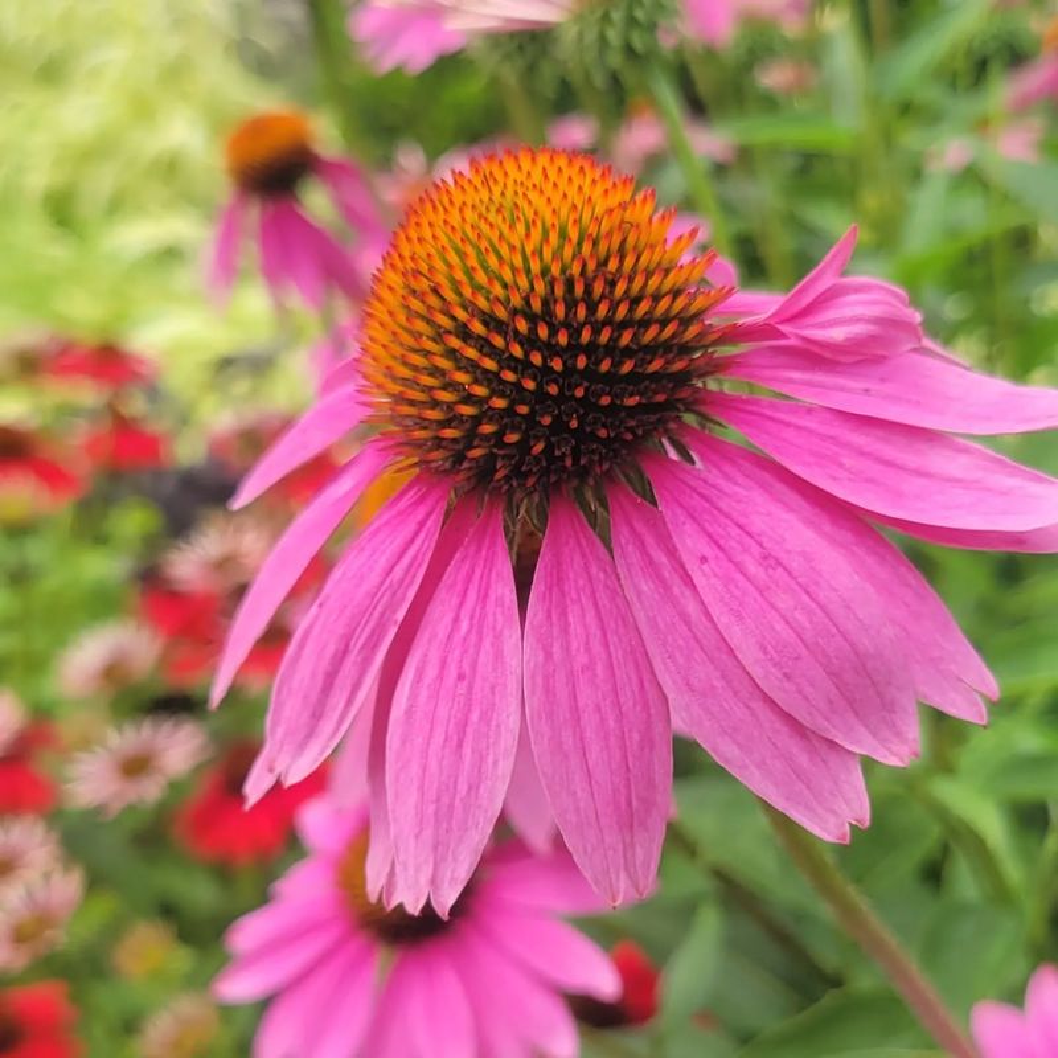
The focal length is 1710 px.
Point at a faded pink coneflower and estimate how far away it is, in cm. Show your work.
Pixel: (283, 216)
Edges: (259, 115), (320, 308)
Size in pixels = sqrt((320 - 259)^2 + (308 - 115)^2) = 202 px
Physical size ≈ 6.0 cm
Distance from the camera = focal length * physical size / size in pixels = 1710 * 6.0 / 202 = 50.8 cm
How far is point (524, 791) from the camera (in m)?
0.26
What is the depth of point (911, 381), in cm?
22.9
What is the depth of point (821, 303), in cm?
23.4
